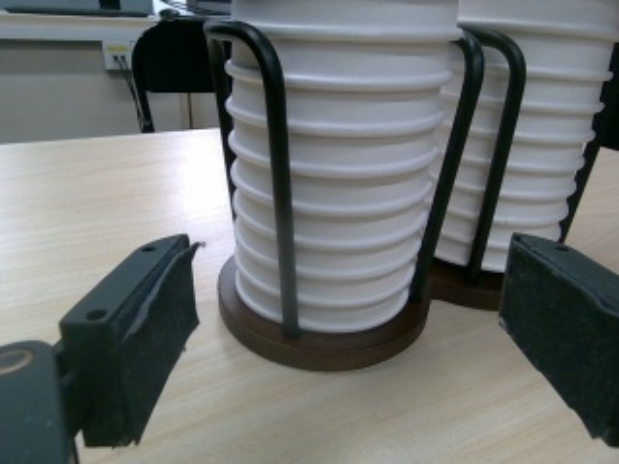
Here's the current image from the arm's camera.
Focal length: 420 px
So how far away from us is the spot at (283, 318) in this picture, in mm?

175 millimetres

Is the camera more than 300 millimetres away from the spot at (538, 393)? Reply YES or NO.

NO

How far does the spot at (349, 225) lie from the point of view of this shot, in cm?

15.8 centimetres

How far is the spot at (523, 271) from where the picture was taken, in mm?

89 millimetres

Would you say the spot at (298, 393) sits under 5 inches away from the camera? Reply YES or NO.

NO

